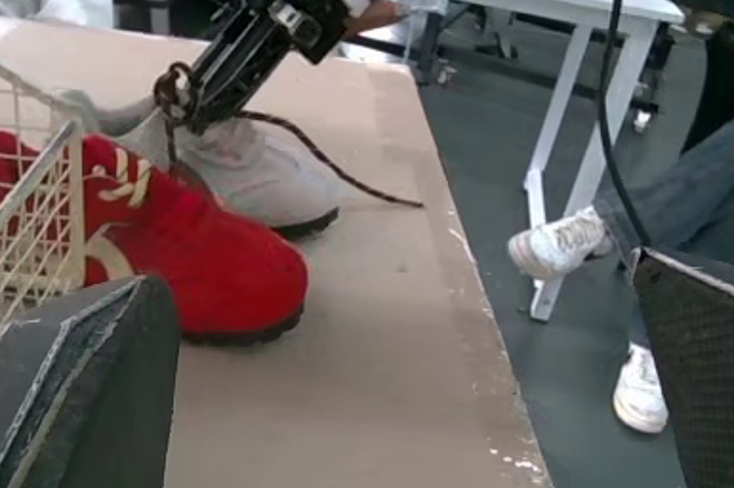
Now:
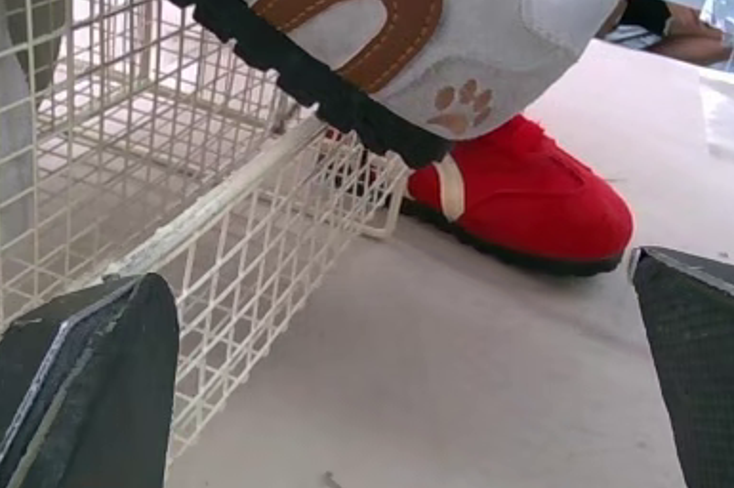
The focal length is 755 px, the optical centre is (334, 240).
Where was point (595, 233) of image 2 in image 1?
[275, 295]
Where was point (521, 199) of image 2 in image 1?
[194, 279]
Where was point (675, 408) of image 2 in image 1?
on the gripper
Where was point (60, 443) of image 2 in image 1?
on the gripper
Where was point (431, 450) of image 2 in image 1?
out of view
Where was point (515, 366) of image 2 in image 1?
[213, 465]
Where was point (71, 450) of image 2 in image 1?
on the gripper
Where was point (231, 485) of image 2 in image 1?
out of view
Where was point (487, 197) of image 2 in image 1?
hidden
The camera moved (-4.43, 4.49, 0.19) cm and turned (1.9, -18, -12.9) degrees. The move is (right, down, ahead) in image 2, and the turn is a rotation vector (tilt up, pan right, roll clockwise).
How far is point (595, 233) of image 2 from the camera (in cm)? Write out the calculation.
Same point in image 1: (275, 295)
Lens distortion: small
With the camera's turn undone = (275, 295) rotated by (-1.9, 18, 12.9) degrees = (500, 334)
Parallax in y = 334 - 233 = 101 px
Pixels from centre = 334 - 240 = 94 px
Depth = (focal length * move down - pixels from centre * move ahead) / parallax = (755 * 4.49 - 94 * 0.19) / 101 = (3389.95 - 17.86) / 101 = 3372.09 / 101 = 33.4 cm
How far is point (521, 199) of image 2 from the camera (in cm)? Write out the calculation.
Same point in image 1: (194, 279)
Lens distortion: small
With the camera's turn undone = (194, 279) rotated by (-1.9, 18, 12.9) degrees = (423, 298)
Parallax in y = 298 - 199 = 99 px
Pixels from centre = 298 - 240 = 58 px
Depth = (focal length * move down - pixels from centre * move ahead) / parallax = (755 * 4.49 - 58 * 0.19) / 99 = (3389.95 - 11.02) / 99 = 3378.93 / 99 = 34.1 cm
